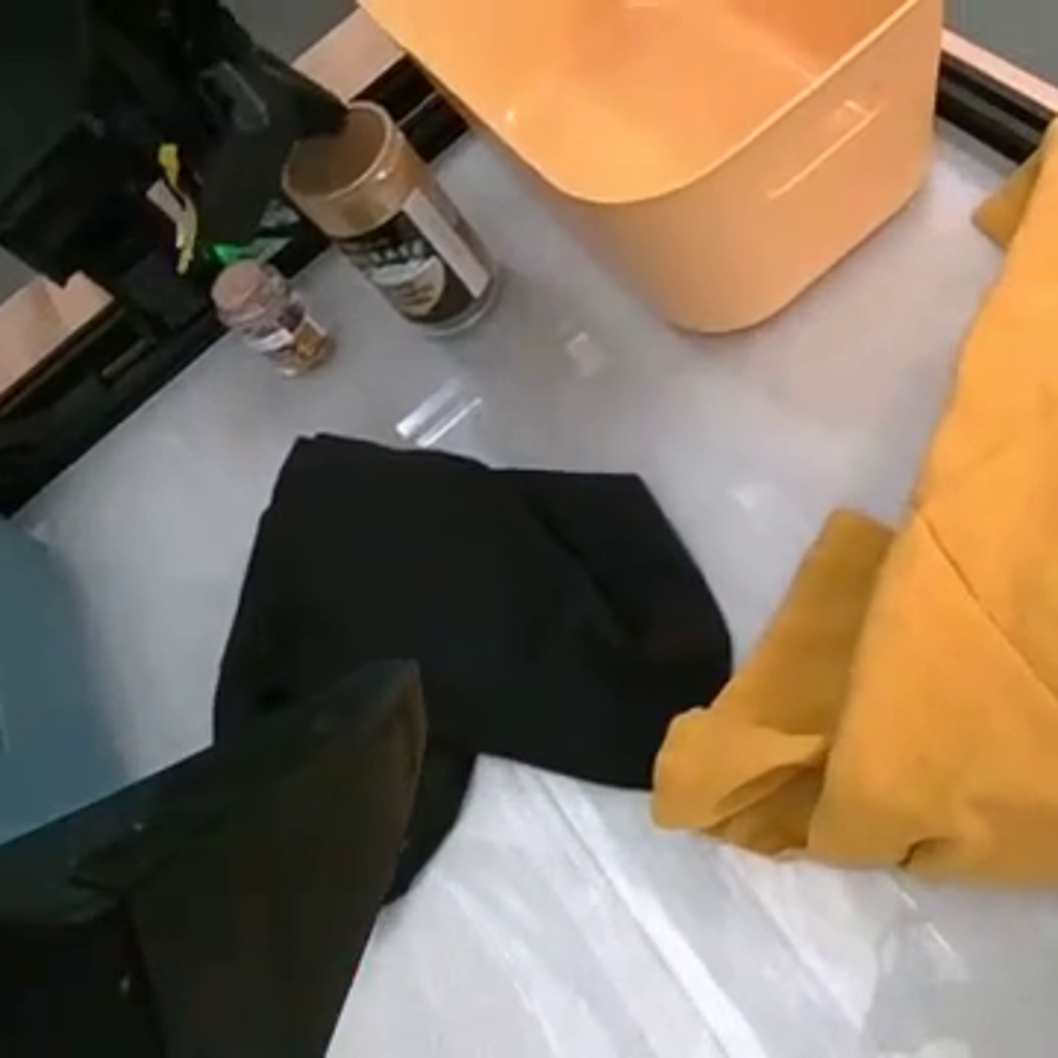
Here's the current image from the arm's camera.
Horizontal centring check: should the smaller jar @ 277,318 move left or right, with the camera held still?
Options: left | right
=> right
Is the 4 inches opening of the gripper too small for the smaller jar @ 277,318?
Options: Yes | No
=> No
